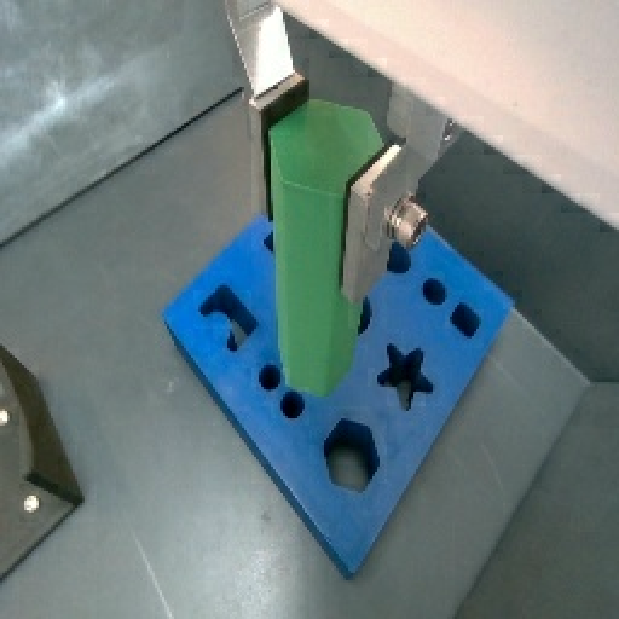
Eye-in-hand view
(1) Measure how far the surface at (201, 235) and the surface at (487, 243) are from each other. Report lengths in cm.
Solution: 31.9 centimeters
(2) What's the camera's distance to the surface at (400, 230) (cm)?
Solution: 11.1 centimeters
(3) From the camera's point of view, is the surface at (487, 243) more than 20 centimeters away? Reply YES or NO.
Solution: YES
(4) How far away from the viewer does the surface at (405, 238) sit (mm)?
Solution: 111 millimeters
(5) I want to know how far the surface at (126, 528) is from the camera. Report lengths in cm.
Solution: 31.8 centimeters
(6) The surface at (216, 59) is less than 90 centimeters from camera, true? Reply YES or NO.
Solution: YES
